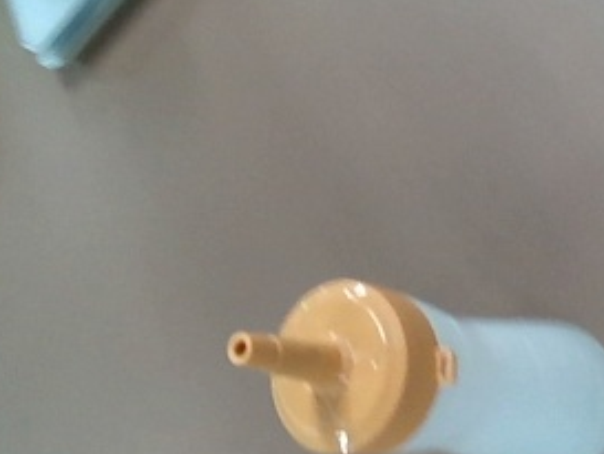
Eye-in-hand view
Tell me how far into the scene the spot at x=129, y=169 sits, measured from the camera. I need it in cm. 62.4 cm
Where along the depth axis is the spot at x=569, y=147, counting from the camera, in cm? 39.8 cm
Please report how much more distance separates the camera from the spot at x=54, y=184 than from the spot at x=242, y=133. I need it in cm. 12.5 cm
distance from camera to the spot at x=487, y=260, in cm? 41.4 cm
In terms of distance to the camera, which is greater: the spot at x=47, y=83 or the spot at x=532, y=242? the spot at x=47, y=83
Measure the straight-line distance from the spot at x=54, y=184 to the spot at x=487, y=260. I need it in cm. 38.5 cm
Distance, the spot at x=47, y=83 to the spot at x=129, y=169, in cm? 14.7 cm
